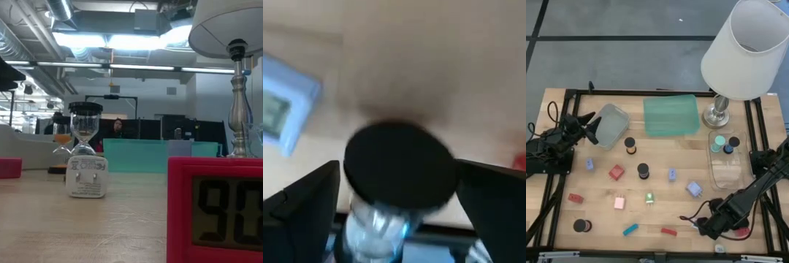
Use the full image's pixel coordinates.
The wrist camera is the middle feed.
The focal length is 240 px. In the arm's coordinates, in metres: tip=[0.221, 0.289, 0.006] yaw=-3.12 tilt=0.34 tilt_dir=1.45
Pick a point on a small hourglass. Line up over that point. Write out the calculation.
Small hourglass: at (399, 172)
Spot straight below the gripper: (399, 145)
Error right in the picture ≈ -0.001 m
Error up in the picture ≈ 0.014 m (as if seen from straight overhead; perspective puts the point's pixel below the landing spot)
Picture right, in the arm's axes = (cos(yaw), sin(yaw)) = (cos(-3.12), sin(-3.12)) = (-1.000, -0.022)
Picture up, in the arm's axes = (-sin(yaw), cos(yaw)) = (0.022, -1.000)
Move = error right × picture right + error up × picture up = -0.001 × (-1.000, -0.022) + 0.014 × (0.022, -1.000) = (0.001, -0.014) m
Goal = tip + move = (0.221, 0.289) + (0.001, -0.014) = (0.222, 0.275) m
Distance to move = √(0.001² + (-0.014)²) = 0.014 m
Lined up to begin with (within 0.02 m)? 0.014 < 0.02, so yes
